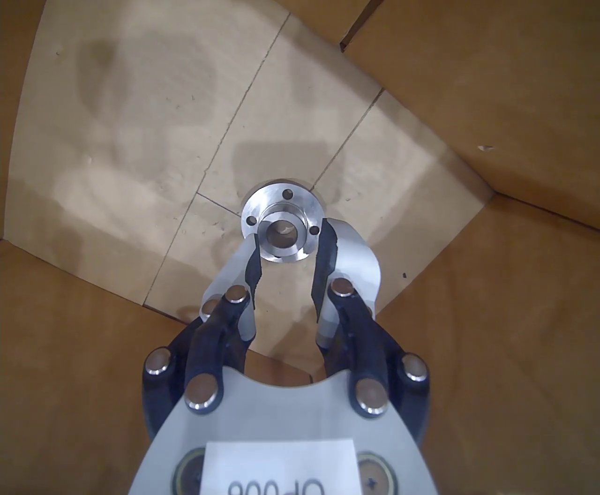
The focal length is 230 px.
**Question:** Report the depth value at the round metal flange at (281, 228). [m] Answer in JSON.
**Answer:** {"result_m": 0.150}

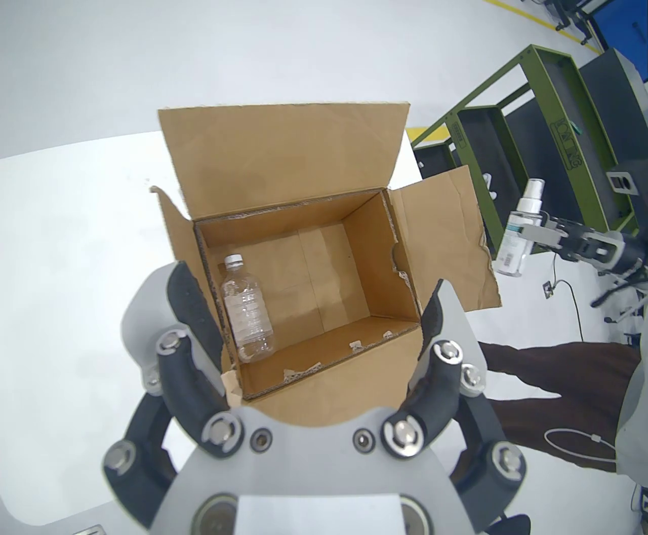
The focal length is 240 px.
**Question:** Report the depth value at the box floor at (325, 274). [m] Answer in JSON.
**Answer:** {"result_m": 0.515}

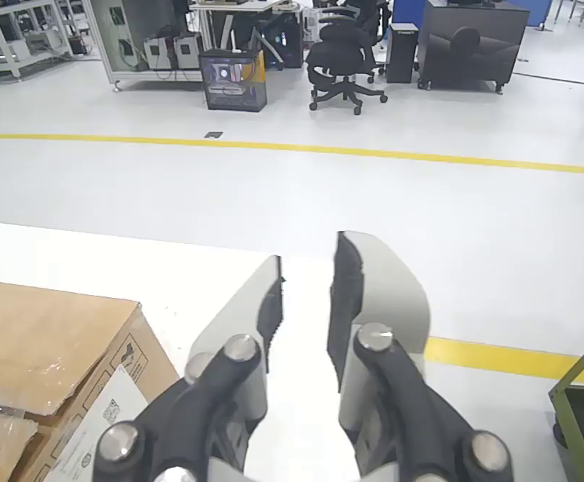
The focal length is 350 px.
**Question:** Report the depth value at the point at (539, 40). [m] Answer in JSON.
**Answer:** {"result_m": 4.663}

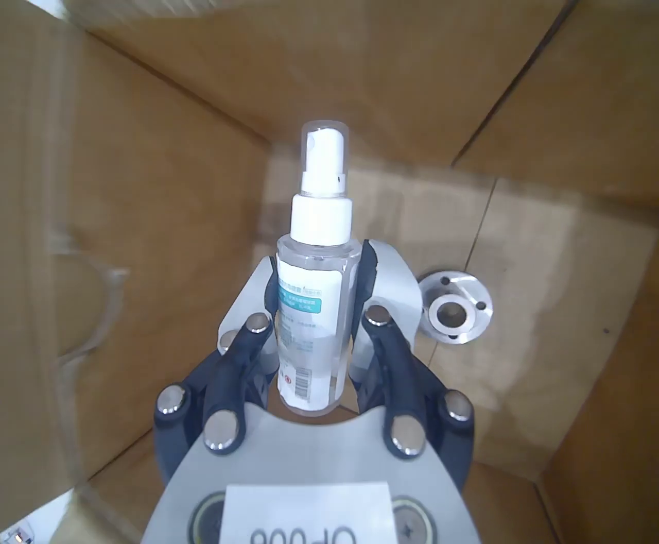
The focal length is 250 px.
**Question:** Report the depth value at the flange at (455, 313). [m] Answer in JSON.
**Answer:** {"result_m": 0.176}

